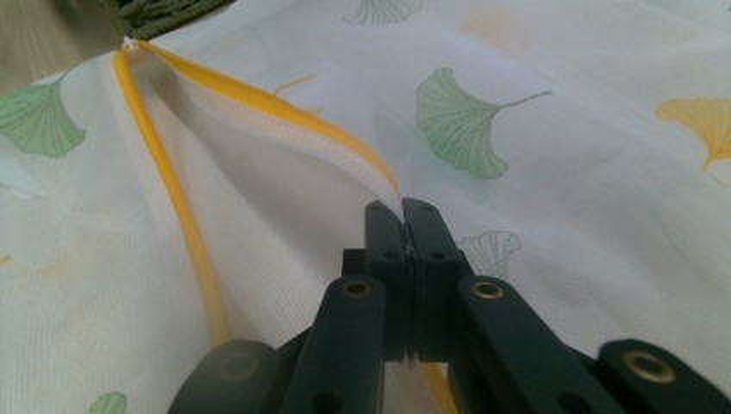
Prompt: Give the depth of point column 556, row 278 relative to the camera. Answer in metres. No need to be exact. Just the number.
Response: 0.13

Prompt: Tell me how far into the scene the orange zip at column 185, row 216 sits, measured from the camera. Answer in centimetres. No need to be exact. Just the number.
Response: 14

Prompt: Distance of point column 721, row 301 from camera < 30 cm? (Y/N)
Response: Y

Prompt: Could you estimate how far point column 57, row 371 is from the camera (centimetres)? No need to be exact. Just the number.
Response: 13

